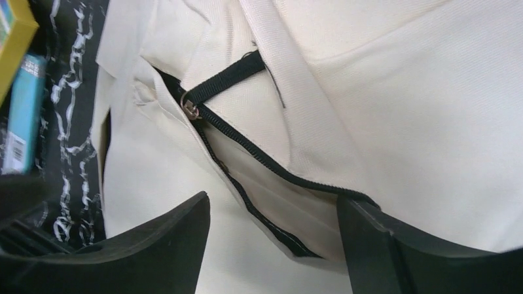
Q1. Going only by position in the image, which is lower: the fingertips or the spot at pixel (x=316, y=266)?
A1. the spot at pixel (x=316, y=266)

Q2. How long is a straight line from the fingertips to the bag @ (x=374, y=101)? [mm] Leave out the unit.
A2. 70

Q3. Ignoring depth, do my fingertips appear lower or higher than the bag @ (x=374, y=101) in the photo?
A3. lower

